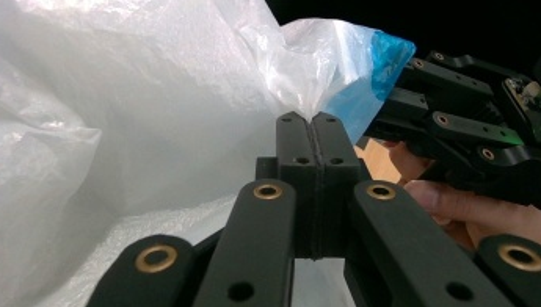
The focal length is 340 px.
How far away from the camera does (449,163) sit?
0.160m

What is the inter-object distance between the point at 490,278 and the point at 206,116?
0.331 ft

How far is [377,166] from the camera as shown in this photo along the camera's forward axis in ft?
1.563

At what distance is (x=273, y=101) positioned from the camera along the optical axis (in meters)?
0.129

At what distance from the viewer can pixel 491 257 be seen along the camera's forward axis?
5.6 cm

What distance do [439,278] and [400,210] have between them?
19 mm

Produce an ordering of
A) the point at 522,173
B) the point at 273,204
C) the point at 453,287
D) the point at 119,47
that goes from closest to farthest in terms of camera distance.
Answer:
1. the point at 453,287
2. the point at 273,204
3. the point at 119,47
4. the point at 522,173

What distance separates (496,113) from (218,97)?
0.140m

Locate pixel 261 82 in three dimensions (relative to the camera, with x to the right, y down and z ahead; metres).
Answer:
(-0.003, -0.027, 0.129)

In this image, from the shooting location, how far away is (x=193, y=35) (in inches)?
5.06

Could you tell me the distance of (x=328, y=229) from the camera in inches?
3.47

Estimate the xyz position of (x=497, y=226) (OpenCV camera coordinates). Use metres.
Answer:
(0.122, 0.039, 0.177)

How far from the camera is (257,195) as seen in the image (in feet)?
0.245

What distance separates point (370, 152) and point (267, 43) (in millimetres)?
388

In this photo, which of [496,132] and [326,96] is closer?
[326,96]

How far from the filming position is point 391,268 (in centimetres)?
5.8

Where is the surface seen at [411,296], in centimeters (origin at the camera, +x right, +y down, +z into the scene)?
(2.2, 2.2, 5.1)

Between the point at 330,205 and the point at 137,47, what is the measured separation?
3.52 inches

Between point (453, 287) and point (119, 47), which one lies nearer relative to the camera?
point (453, 287)

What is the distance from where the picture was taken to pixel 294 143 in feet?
0.310

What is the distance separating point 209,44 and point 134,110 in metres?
0.037

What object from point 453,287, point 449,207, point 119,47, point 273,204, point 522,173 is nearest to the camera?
point 453,287

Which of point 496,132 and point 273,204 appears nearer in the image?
point 273,204
